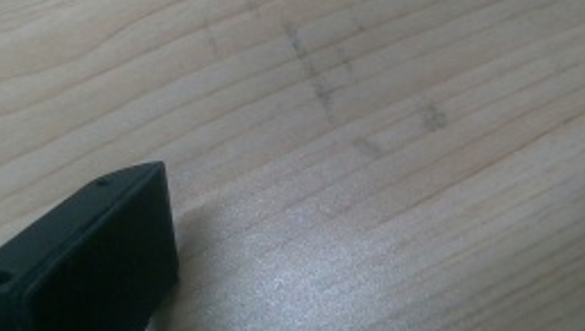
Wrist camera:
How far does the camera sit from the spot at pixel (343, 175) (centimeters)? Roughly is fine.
11
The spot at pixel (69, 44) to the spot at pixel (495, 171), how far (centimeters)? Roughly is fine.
11
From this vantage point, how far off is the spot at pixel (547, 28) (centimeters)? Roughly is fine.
11
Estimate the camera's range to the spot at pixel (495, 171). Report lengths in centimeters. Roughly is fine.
10
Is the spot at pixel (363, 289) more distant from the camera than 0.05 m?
Yes
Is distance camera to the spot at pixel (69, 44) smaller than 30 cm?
Yes
